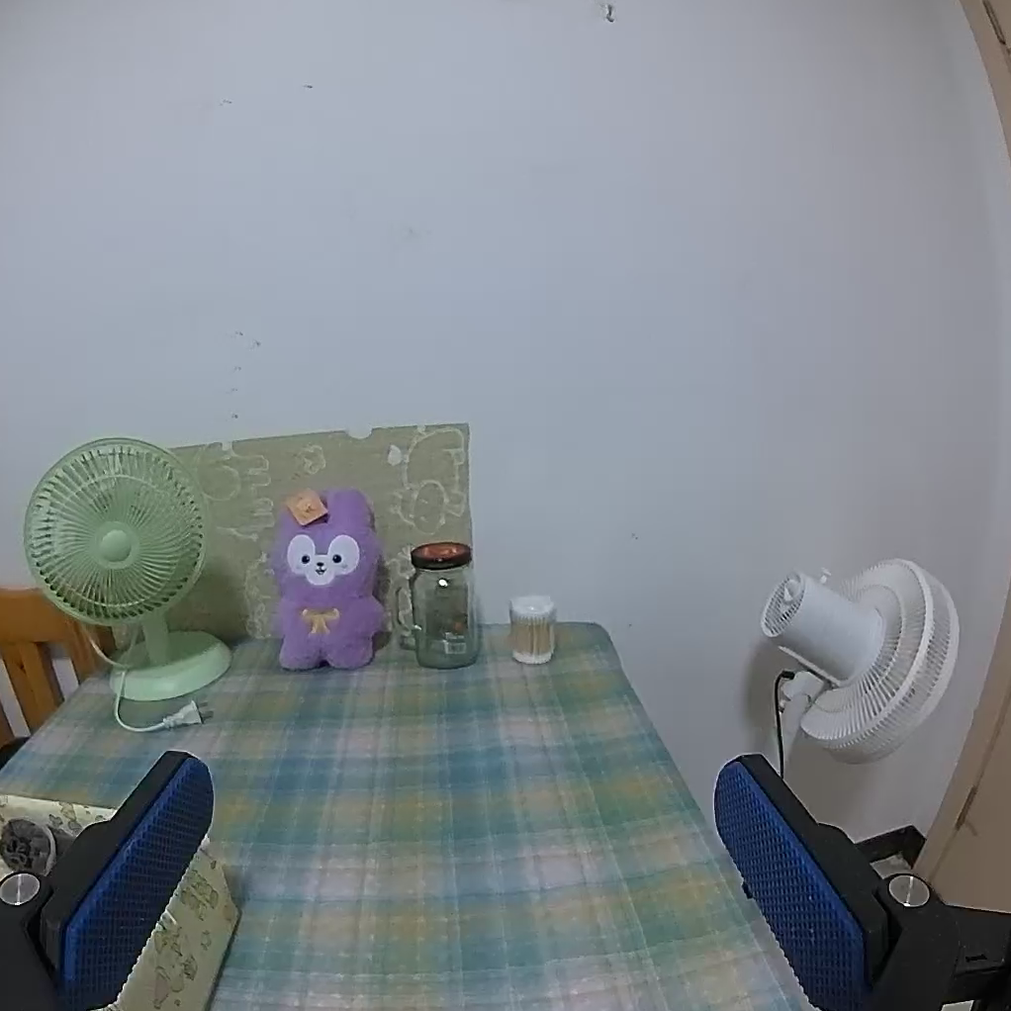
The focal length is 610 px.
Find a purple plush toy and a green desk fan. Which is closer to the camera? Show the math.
Purple plush toy: at (326, 562), depth: about 73.6 cm
Green desk fan: at (118, 517), depth: about 58.0 cm
Comparison: 58.0 < 73.6
Answer: green desk fan
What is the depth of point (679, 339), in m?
0.735
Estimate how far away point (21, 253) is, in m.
0.629
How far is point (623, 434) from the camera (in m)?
0.778
